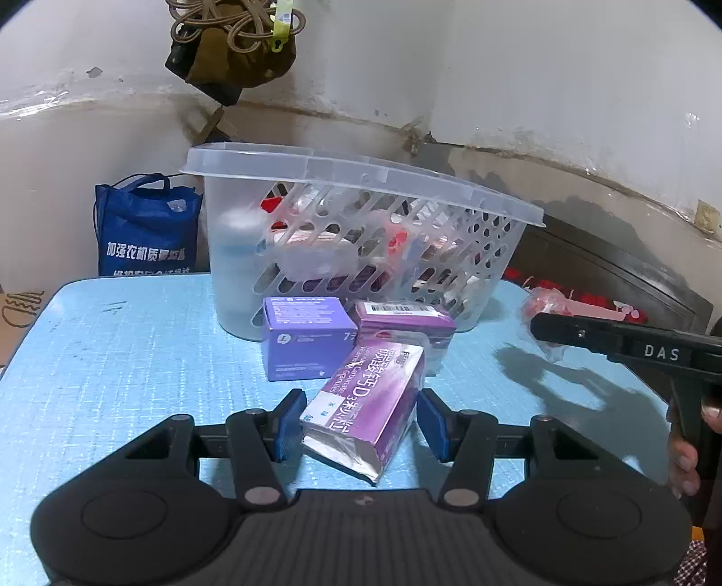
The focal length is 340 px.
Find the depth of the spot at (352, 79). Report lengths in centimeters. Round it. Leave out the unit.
89
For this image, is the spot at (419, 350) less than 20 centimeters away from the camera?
Yes
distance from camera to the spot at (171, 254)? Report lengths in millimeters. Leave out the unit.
655
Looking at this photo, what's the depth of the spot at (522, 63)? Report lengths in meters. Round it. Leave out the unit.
0.85
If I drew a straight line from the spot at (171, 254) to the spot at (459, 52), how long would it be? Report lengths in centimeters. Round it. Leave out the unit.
129
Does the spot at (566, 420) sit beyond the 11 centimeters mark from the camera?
Yes
